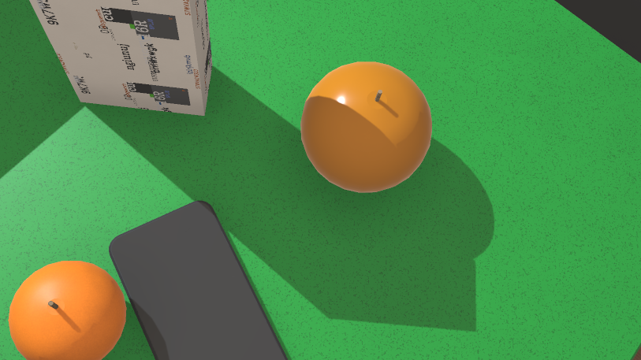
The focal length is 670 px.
[request] How far from the camera would you say point x=71, y=10 is? Tell me briefly.
[reply] Depth: 349 mm.
[request] How far is point x=139, y=260 from where the picture was taken? Answer in a sentence.
[reply] That's 409 mm.
[request] Point x=233, y=268 and point x=430, y=91: how much farther off is the second one? Tell me briefly.
[reply] Looks like 67 mm.
[request] what's the real distance point x=204, y=293 to point x=71, y=10
Tell me briefly.
[reply] ~177 mm
[request] Distance of point x=359, y=74 from the lens? Tell me briefly.
[reply] Looks like 397 mm.
[request] From the camera's point of view, is point x=236, y=320 more than 300 mm away?
[reply] yes
[request] Camera distance of point x=204, y=293? Tell me briefly.
[reply] About 407 mm from the camera.
[request] How far is point x=236, y=320 located from point x=233, y=268? Tell me briefly.
[reply] Straight line: 32 mm.
